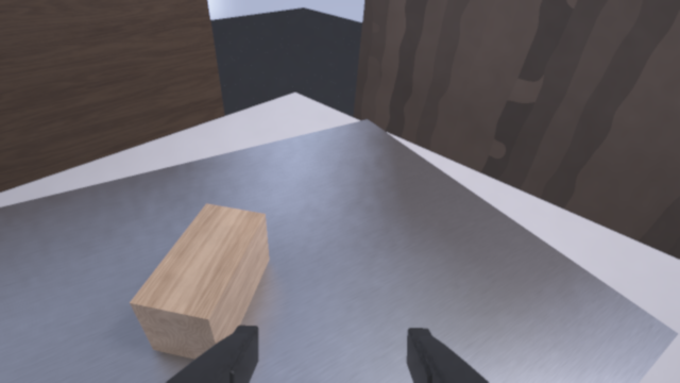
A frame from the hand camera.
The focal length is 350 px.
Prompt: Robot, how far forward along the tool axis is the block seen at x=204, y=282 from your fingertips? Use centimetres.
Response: 4.8 cm

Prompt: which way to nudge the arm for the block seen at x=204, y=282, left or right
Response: left

